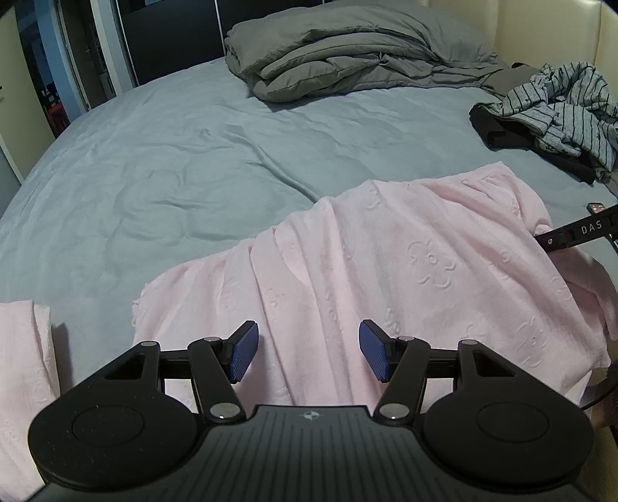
Seen from the camera, the spot at pixel x=340, y=299 lies at a depth of 19 cm.
The depth of the spot at pixel x=167, y=184 is 40 cm.
Depth comparison of the spot at pixel x=476, y=56 and the spot at pixel x=167, y=156: the farther is the spot at pixel x=476, y=56.
The distance from the camera to the spot at pixel x=435, y=172 is 38 cm.
The distance of the spot at pixel x=167, y=156 from the spot at pixel x=340, y=299 is about 45 cm.
The distance between the lens and the spot at pixel x=199, y=40 is 171 cm.
